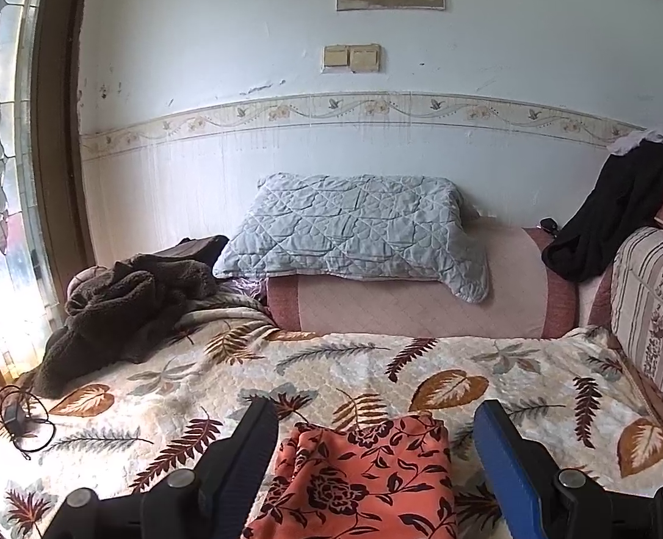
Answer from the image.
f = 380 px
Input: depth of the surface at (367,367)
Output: 75.3 cm
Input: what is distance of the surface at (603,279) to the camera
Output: 76.9 cm
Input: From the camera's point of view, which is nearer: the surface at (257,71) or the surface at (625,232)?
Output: The surface at (625,232)
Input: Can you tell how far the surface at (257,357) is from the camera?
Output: 80.6 cm
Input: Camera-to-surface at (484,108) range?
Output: 97.9 cm
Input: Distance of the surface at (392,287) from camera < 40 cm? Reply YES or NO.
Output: NO
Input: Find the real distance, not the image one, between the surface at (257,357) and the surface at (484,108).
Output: 92.4 cm
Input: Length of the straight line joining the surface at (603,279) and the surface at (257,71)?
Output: 117.2 cm
